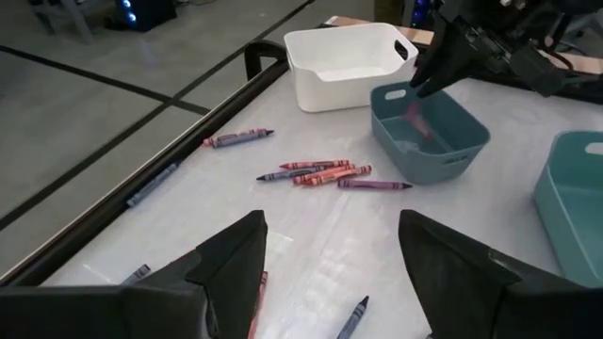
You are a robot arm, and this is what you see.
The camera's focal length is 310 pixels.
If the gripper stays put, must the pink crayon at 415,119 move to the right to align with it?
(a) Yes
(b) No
(b)
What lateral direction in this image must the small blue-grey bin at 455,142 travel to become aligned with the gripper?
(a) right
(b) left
(b)
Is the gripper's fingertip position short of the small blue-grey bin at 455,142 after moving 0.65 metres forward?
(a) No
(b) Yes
(a)
